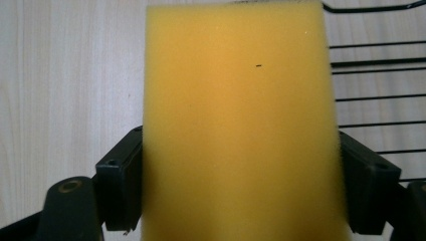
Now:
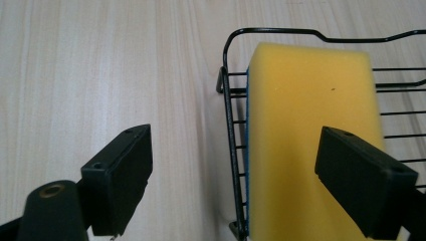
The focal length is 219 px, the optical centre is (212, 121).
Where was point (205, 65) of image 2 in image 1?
hidden
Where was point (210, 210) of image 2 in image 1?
hidden
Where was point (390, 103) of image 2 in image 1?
[413, 83]
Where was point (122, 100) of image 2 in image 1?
[114, 86]
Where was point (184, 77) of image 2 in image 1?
hidden
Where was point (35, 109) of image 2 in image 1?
[34, 97]
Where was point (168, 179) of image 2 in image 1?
hidden
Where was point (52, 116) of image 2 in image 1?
[50, 104]
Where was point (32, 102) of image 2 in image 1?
[31, 90]
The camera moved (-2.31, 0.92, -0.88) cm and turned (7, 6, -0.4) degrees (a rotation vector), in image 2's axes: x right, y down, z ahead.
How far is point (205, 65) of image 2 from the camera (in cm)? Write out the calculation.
Same point in image 1: hidden, so can't triangulate
Estimated depth: about 19.1 cm
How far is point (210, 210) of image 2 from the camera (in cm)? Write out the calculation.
Same point in image 1: hidden, so can't triangulate
Estimated depth: about 16.1 cm
